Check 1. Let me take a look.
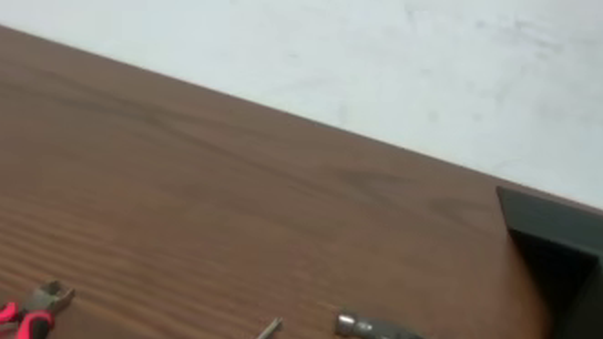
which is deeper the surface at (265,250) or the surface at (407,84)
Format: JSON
{"answer": "surface at (407,84)"}

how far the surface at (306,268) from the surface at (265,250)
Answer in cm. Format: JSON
{"answer_cm": 3.2}

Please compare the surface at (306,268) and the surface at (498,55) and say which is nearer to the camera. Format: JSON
{"answer": "surface at (306,268)"}

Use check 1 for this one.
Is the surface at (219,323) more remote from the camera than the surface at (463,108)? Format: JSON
{"answer": false}

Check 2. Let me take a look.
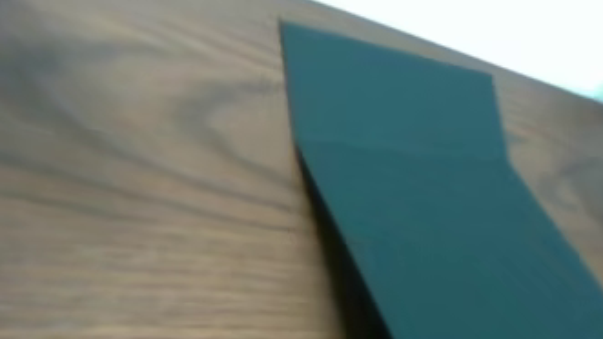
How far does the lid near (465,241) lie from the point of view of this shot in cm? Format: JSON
{"answer_cm": 36.2}

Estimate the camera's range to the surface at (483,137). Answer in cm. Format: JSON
{"answer_cm": 46.6}

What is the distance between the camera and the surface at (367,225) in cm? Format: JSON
{"answer_cm": 33.9}

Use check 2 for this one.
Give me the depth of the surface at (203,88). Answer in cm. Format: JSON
{"answer_cm": 34.4}

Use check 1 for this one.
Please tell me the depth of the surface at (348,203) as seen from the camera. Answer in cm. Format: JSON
{"answer_cm": 49.7}

